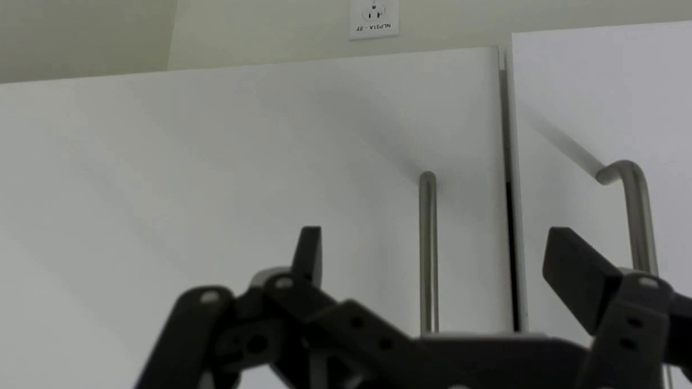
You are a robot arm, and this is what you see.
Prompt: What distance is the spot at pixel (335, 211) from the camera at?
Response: 0.217 metres.

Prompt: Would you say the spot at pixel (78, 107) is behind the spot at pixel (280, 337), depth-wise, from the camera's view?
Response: Yes.

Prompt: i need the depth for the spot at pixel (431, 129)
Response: 0.215 metres.

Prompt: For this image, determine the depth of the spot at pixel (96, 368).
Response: 0.231 metres.

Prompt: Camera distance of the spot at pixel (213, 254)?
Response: 0.228 metres.

